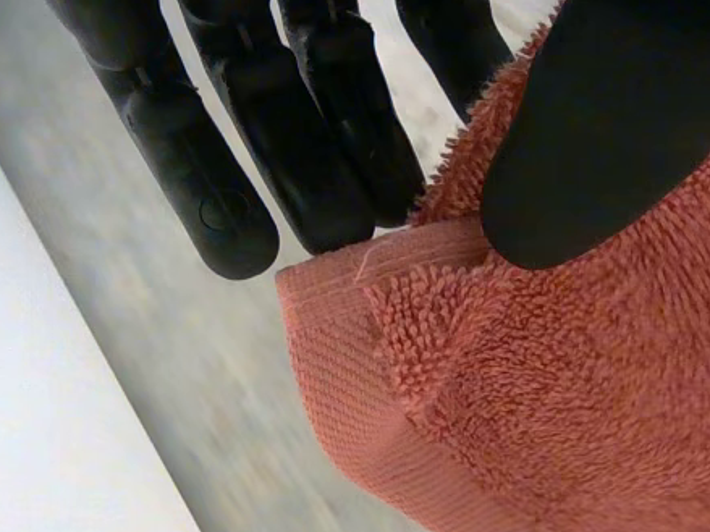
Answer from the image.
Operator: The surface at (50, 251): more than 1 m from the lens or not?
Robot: nope
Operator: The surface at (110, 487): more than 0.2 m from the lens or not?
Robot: yep
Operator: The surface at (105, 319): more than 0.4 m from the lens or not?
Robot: yep
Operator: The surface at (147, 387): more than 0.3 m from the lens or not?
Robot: yep
